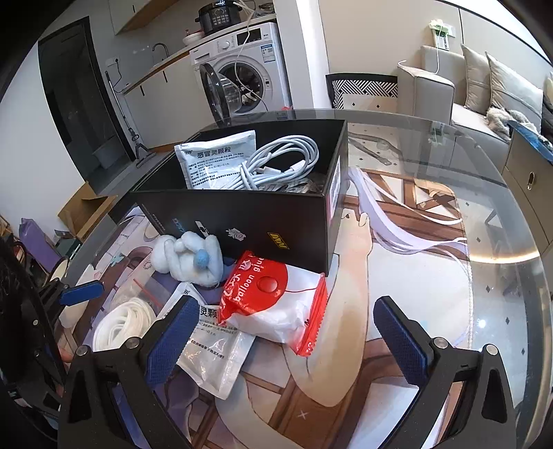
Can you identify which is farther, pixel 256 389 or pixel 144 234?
pixel 144 234

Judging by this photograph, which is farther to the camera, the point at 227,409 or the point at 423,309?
the point at 423,309

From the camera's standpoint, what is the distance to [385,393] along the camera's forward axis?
0.09 metres

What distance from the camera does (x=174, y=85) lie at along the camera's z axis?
1.17 meters

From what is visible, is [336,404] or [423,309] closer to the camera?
[336,404]

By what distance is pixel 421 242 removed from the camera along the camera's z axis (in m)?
0.15

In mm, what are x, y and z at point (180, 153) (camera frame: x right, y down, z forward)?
(-104, -84, 177)

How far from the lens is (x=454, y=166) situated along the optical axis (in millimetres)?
328

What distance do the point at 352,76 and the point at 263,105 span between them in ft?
2.40

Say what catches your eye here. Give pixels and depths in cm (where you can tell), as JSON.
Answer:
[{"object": "box", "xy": [242, 221], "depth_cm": 13.2}, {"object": "white medicine sachet", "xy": [211, 155], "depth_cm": 19.6}, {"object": "plush toy", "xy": [194, 259], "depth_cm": 14.6}, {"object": "cord coil", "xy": [121, 321]}, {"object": "red-and-white packet", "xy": [277, 301], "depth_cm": 11.3}]

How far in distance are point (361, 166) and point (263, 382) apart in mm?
273

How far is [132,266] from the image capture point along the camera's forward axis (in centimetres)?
19.6

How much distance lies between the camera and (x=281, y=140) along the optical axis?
6.86 inches

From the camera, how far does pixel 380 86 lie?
1.13 metres

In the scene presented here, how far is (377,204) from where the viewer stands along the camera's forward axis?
0.19 metres

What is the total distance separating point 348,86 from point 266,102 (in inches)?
27.05

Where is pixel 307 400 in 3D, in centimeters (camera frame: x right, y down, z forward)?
(1.2, 9.5, 9.8)

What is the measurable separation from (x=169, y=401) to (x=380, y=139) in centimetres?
51.8
